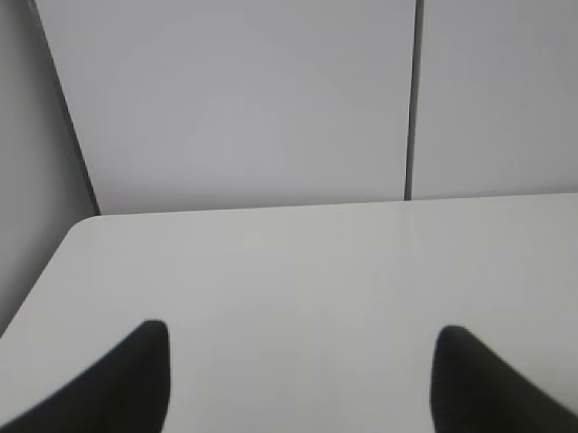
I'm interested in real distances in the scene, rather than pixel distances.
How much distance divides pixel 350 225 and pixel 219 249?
148 mm

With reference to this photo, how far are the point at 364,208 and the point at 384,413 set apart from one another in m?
0.276

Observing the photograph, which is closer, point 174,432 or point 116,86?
point 174,432

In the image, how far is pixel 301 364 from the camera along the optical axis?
16.66 inches

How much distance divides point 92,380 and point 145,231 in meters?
0.533

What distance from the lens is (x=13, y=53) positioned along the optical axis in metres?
0.559

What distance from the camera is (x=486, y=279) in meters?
0.488

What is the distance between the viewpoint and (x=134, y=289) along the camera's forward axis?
0.519 m

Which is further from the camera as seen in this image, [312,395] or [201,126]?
[201,126]

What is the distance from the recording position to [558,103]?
55.4 centimetres

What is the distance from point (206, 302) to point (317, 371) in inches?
5.33

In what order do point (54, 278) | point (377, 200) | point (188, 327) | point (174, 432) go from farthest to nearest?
point (377, 200) > point (54, 278) > point (188, 327) > point (174, 432)

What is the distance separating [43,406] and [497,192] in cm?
61.2

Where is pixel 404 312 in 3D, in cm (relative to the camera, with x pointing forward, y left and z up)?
(46.1, -10.3, -8.6)

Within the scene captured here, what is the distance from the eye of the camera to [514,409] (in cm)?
8.5

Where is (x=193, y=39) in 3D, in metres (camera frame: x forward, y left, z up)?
(0.540, 0.099, 0.185)

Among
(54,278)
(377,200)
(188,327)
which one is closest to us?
(188,327)

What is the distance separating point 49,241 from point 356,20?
17.21 inches

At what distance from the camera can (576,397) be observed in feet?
1.237

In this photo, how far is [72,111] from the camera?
23.68 inches

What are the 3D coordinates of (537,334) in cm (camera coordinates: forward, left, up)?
(42.8, -20.5, -9.8)

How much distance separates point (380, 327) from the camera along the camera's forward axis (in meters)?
0.449
